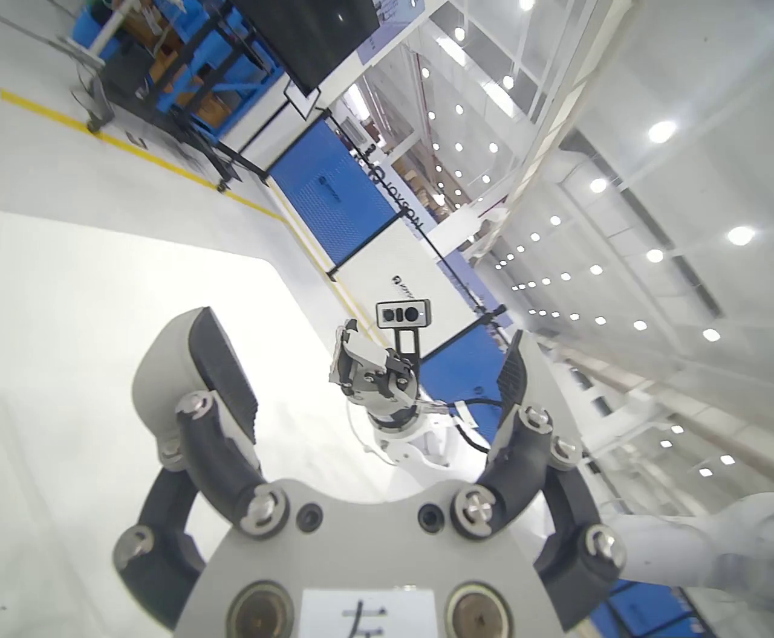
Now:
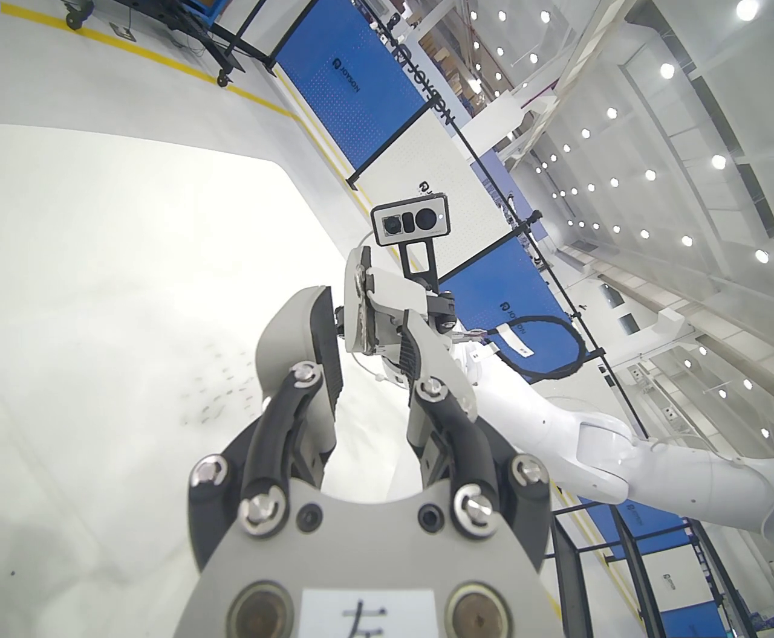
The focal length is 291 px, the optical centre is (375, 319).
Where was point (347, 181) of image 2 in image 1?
[327, 274]
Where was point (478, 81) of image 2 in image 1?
[441, 196]
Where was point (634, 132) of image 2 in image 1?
[576, 235]
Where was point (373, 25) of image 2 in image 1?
[353, 152]
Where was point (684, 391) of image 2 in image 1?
[670, 474]
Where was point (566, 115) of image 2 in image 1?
[517, 222]
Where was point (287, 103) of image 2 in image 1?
[278, 208]
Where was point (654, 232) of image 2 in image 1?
[609, 318]
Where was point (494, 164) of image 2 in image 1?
[458, 262]
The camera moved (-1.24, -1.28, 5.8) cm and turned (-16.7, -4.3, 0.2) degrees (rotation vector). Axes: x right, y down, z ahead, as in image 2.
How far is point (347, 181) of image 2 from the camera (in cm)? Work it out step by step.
Same point in image 1: (327, 274)
Lens distortion: small
Corrected for the turn = (327, 274) rotated by (16.7, 4.3, -0.2) degrees = (346, 181)
Disparity in x = 346 - 347 = -1 px, too small to triangulate
Depth ≈ 319.8 cm
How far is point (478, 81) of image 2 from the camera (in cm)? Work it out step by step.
Same point in image 1: (441, 196)
Lens distortion: too large to triangulate
Depth ≈ 536.7 cm
